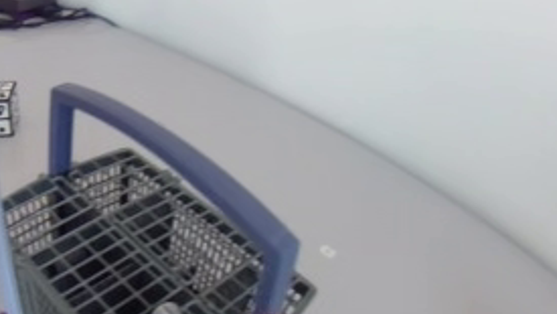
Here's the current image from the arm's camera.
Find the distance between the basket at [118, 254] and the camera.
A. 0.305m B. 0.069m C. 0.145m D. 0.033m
A.

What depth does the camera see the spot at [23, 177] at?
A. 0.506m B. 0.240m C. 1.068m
A.

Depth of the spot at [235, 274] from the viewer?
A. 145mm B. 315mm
B.

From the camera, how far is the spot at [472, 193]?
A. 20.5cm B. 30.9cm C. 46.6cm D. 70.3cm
D.

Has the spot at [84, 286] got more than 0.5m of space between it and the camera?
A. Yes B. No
B.

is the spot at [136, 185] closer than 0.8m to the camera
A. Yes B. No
A.

